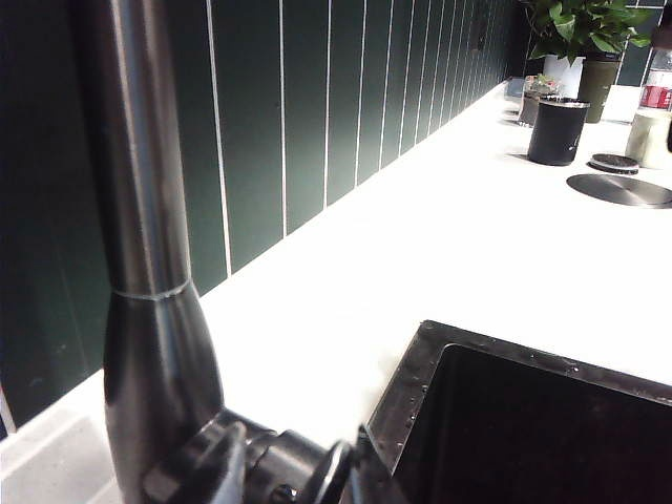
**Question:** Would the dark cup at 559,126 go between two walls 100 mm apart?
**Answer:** Yes

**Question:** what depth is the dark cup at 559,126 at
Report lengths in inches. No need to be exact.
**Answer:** 32 in

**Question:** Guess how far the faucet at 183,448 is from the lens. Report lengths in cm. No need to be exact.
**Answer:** 16 cm

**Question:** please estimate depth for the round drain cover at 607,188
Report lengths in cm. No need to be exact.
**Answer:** 74 cm

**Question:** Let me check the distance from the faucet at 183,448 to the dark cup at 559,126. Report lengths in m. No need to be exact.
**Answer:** 0.82 m

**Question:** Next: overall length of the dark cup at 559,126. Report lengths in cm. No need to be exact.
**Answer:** 11 cm

